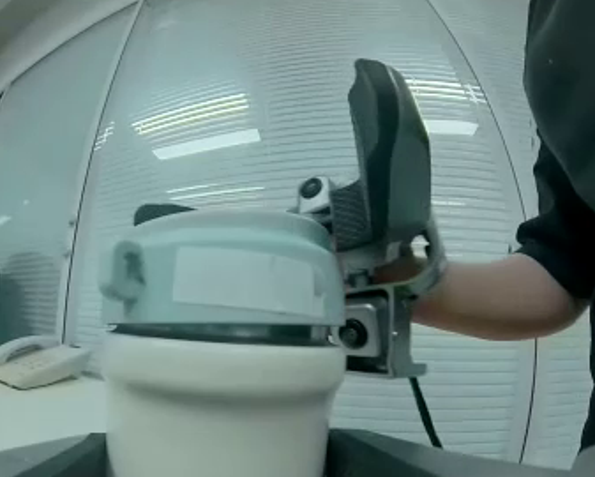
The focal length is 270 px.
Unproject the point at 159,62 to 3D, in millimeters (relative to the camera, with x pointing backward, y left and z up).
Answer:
(-811, 424, 645)

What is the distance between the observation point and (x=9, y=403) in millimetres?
192

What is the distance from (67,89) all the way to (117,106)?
44.6 centimetres

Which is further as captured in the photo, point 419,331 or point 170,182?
point 170,182

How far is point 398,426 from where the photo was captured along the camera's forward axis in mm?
427

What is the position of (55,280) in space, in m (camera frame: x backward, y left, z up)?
(-0.561, 0.690, -0.085)

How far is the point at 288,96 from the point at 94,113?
66.2 cm

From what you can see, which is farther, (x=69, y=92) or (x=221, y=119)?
(x=69, y=92)

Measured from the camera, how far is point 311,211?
18.4cm

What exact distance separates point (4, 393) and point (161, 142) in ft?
2.329

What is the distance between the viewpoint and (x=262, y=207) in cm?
59.0

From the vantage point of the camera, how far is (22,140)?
2.650 ft

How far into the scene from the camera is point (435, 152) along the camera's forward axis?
61.5cm

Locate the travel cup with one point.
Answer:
(218,391)

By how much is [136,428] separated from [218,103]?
0.805 m

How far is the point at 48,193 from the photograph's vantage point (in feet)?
2.200

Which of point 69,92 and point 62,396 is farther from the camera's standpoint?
point 69,92

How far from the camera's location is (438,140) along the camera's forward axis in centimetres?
62.7
